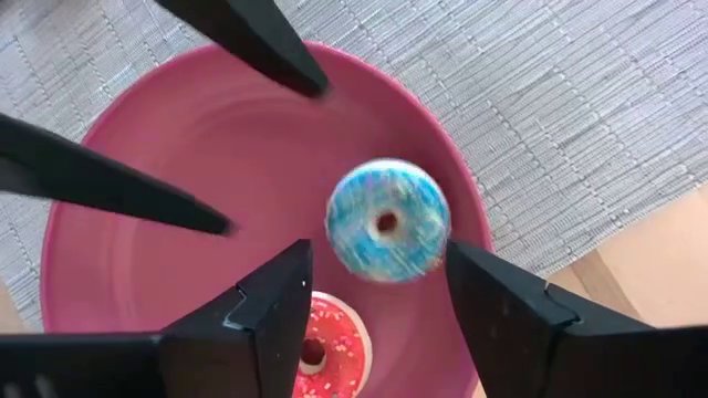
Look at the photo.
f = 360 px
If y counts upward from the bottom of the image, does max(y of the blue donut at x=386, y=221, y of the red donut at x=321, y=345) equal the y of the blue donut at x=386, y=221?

yes

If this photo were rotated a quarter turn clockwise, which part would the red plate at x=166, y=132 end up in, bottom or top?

top

